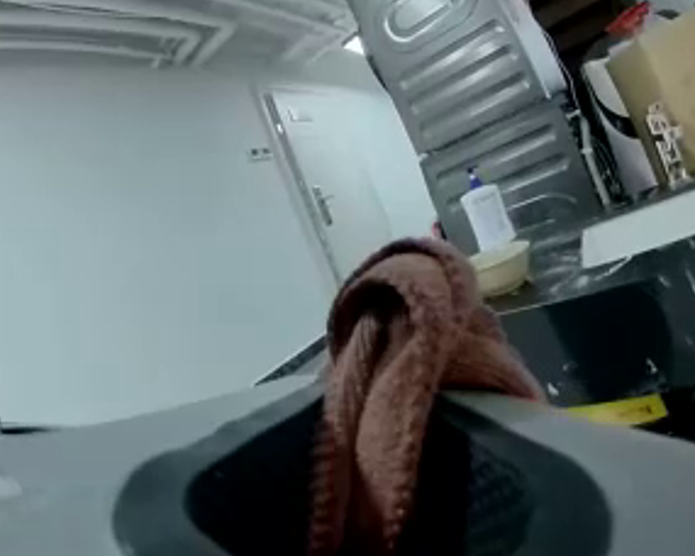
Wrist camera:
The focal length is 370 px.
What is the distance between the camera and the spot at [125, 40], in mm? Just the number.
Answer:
1824
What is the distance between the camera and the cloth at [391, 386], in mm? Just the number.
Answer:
83
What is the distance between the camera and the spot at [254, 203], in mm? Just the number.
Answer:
2510
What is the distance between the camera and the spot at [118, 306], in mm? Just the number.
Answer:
1791
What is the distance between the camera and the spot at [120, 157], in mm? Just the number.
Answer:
1878
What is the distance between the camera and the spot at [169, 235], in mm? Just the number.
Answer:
2043
